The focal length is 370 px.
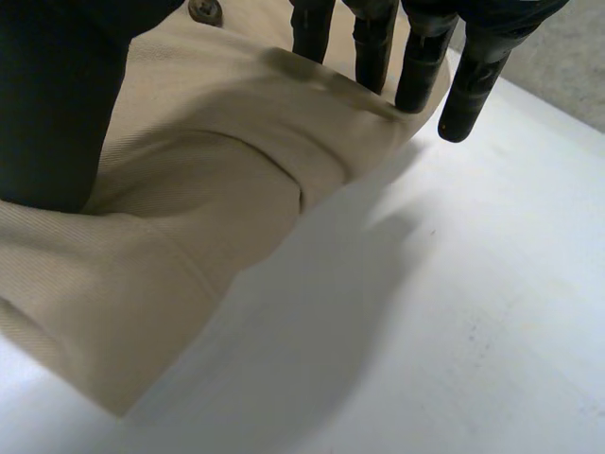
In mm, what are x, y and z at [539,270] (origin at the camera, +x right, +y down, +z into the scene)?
(227, 44, 349)

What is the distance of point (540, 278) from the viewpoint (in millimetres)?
343

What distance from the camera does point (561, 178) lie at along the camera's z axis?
0.446 meters

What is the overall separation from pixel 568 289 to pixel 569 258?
4.1 centimetres

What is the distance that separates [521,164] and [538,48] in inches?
9.31

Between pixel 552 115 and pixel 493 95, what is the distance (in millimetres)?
92

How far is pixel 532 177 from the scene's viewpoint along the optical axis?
17.19 inches

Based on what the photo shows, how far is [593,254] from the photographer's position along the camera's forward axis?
0.374m

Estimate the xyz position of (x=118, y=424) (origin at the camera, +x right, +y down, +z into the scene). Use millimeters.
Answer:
(-106, 118, 217)

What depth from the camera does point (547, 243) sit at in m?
0.374

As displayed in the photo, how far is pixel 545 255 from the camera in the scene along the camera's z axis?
1.189 feet

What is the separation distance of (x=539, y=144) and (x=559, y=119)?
0.098m

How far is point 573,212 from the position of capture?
1.346ft

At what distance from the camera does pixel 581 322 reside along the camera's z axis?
12.62 inches

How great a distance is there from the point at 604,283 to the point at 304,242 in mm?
292

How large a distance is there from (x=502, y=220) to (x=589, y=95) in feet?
1.045

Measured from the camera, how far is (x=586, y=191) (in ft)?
1.438

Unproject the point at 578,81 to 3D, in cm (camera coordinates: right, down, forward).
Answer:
(40.7, -20.7, 53.8)
